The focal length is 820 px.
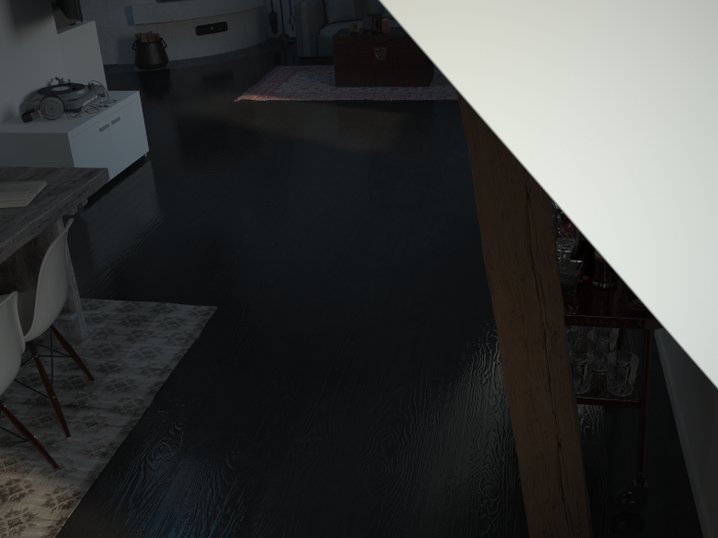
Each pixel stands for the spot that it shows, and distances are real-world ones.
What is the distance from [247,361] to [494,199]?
6.93 ft

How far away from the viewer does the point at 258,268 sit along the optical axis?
4436 millimetres

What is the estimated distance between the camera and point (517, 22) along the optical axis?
0.77 metres

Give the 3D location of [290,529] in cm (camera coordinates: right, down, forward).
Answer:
(-22, 85, 267)

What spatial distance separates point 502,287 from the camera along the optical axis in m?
1.80

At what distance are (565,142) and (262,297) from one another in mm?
3408

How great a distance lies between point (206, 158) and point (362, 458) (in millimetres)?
3766

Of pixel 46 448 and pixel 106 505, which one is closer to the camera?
pixel 106 505

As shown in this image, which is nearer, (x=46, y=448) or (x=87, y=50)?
(x=46, y=448)

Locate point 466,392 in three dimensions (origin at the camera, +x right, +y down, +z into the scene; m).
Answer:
(0.43, 0.50, 3.31)

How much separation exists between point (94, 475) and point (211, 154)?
372cm

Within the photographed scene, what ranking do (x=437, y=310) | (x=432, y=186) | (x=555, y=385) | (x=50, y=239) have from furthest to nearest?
(x=432, y=186), (x=437, y=310), (x=50, y=239), (x=555, y=385)

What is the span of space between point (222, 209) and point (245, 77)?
12.4 feet

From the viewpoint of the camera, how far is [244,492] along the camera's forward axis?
2.84 m

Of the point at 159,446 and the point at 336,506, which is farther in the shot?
the point at 159,446

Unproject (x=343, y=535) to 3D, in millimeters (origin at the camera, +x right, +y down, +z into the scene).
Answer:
(-49, 856, 2635)

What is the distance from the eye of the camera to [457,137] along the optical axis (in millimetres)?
6362

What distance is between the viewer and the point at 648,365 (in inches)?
96.1

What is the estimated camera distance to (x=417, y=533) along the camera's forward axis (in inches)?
103

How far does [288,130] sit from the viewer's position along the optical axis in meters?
6.76

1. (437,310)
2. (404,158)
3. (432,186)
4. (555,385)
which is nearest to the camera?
(555,385)

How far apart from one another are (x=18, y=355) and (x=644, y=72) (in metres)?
2.44

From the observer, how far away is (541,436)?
6.41ft
